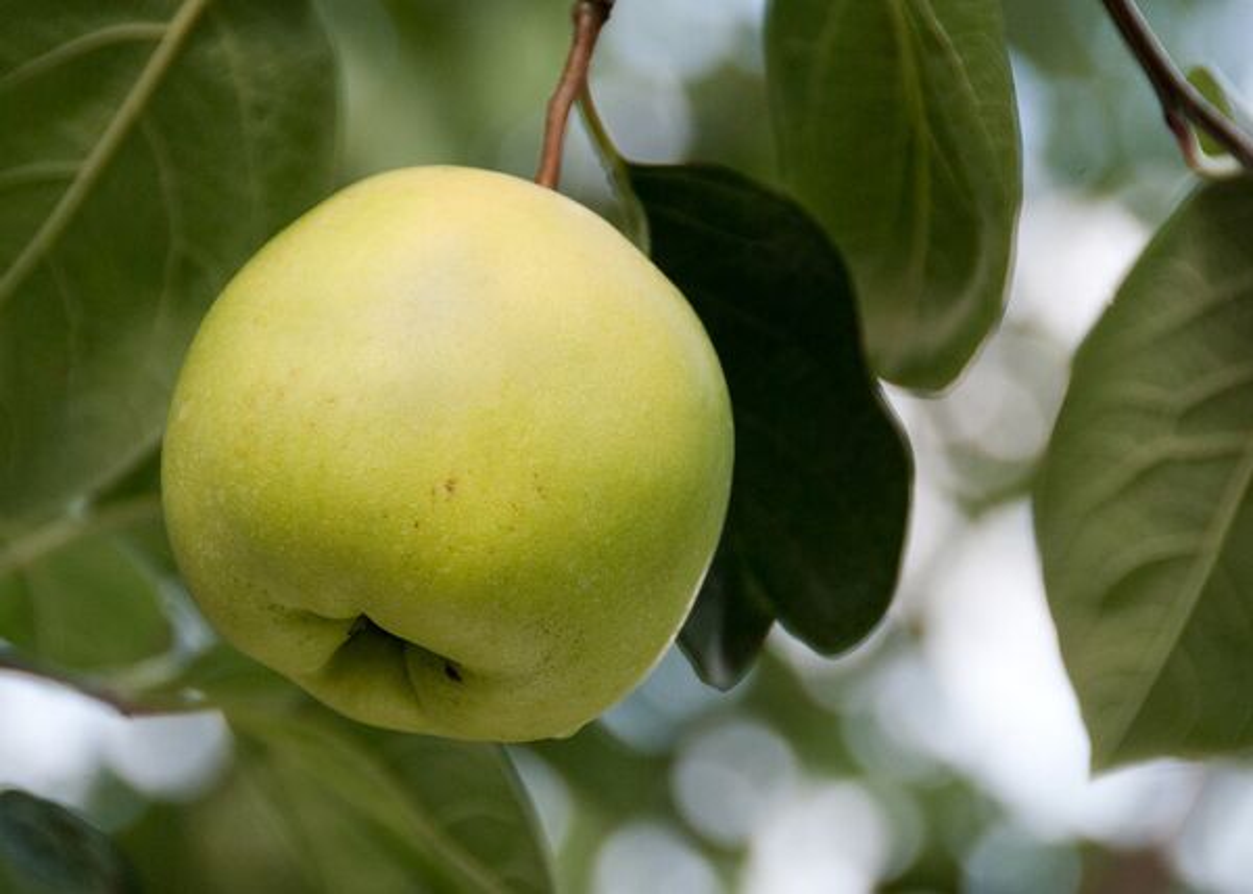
Is the apple @ column 452, row 456 nearer to the point the photo was taken from than the spot at pixel column 61, row 207?
(A) No
(B) Yes
(B)
Is the spot at pixel column 531, row 654 nearer to the point the photo was taken from than the green leaf @ column 782, row 420?
(A) Yes
(B) No
(A)
Camera distance of the spot at pixel column 38, row 358?
(A) 22.5 cm
(B) 11.4 cm
(C) 87.3 cm
(D) 44.3 cm
(D)
Estimate how far the spot at pixel column 531, row 654 lies from the apple @ column 452, row 456 in the physical scene.
(A) 2.9 cm
(B) 1.7 cm
(A)
If I'm looking through this camera, how far away is the spot at pixel column 529, row 203?
(A) 39.7 cm
(B) 64.5 cm
(C) 15.0 cm
(D) 24.4 cm
(A)
What's the straight distance from the spot at pixel column 61, row 207 over to the green leaf @ column 782, row 420?
(A) 16.3 cm
(B) 11.4 cm
(B)
